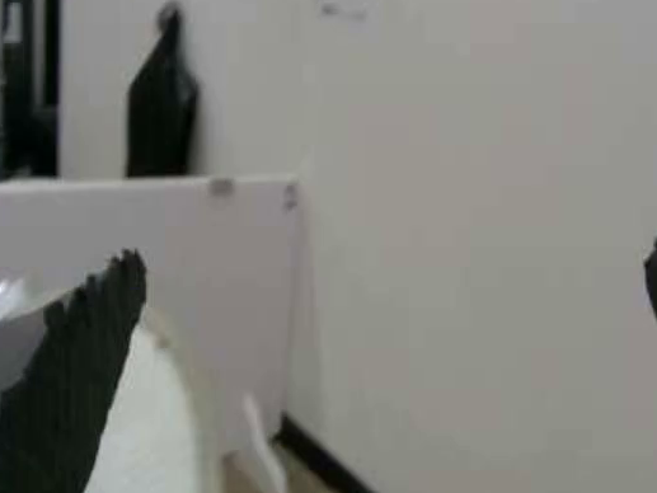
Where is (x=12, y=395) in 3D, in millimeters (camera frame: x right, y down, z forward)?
(-42, 15, 84)

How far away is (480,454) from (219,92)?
80.9 centimetres

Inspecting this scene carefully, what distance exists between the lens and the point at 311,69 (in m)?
1.14

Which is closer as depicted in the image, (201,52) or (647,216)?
(647,216)

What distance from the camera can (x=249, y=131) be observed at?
1.29 m

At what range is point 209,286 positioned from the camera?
1.06 metres

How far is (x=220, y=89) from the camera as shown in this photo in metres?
1.36

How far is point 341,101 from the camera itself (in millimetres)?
1088

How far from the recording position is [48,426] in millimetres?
92

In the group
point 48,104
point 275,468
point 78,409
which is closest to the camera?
point 78,409

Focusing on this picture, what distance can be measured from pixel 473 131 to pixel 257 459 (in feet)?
1.98

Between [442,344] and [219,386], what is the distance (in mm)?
411

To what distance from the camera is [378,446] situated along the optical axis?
3.543 feet

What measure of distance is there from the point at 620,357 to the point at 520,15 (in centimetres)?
35.7

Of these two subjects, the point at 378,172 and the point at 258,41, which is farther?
the point at 258,41

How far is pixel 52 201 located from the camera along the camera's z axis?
2.782 ft

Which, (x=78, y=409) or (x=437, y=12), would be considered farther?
(x=437, y=12)

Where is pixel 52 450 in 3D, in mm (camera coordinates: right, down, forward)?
(-41, 23, 93)

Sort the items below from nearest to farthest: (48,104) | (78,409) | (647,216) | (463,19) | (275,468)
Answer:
1. (78,409)
2. (647,216)
3. (463,19)
4. (275,468)
5. (48,104)

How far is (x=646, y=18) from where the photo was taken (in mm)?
705

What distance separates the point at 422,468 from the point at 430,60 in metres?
0.49

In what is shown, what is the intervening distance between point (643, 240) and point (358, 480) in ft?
2.00

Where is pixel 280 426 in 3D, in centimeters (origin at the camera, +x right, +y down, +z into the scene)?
(-9.6, 27.0, 123.7)
